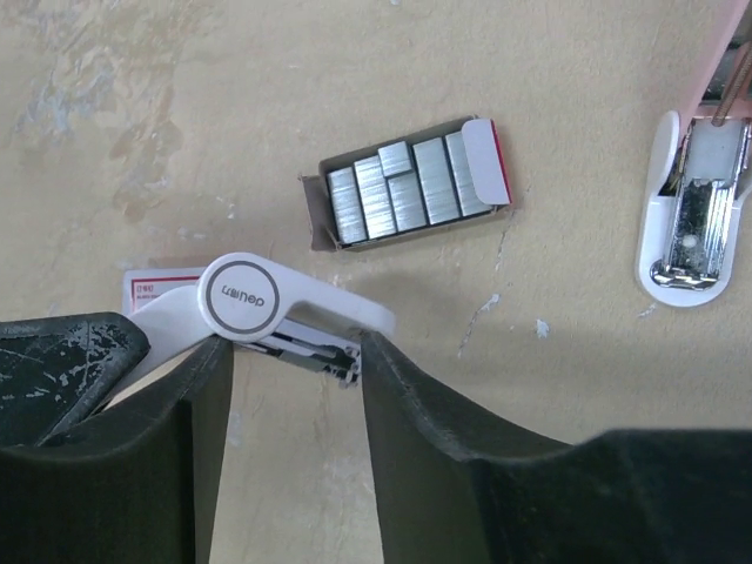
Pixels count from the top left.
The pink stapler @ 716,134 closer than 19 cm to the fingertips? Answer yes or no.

Yes

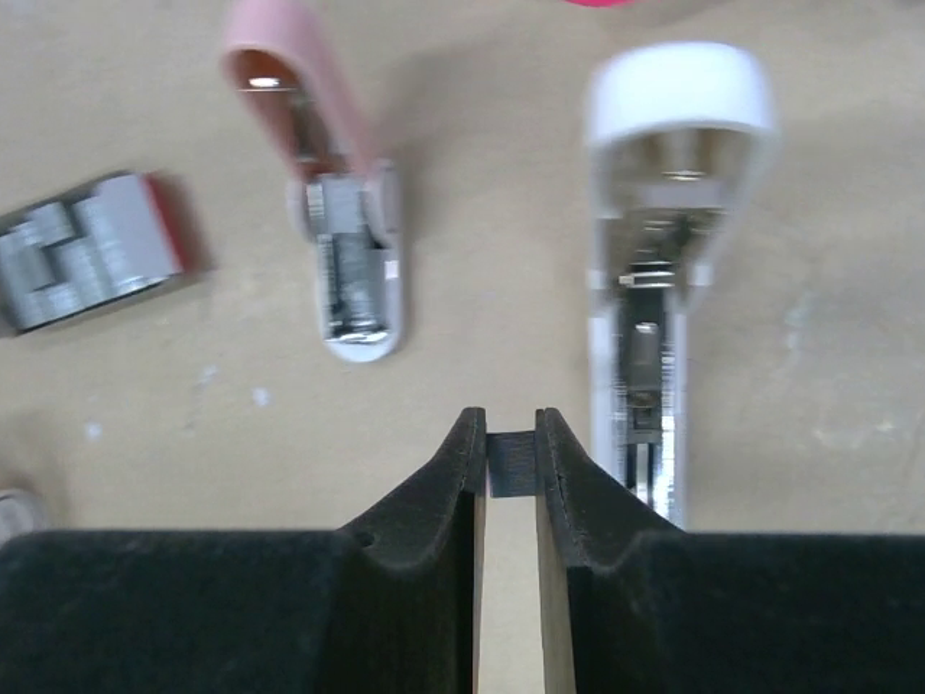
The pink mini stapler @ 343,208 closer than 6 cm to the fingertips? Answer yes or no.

No

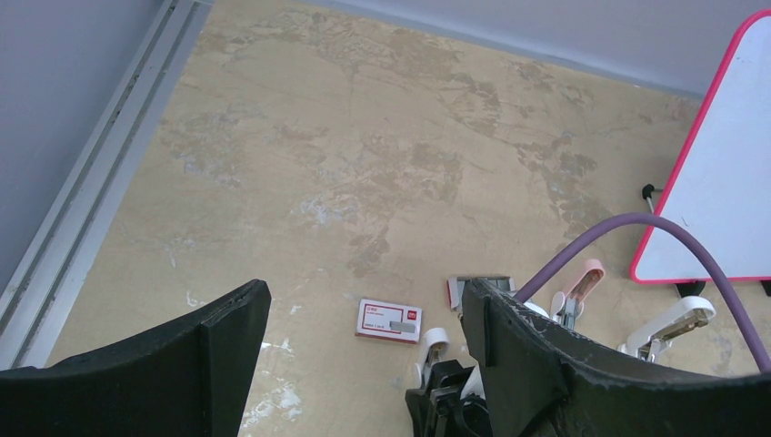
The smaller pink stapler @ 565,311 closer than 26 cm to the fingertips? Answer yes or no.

No

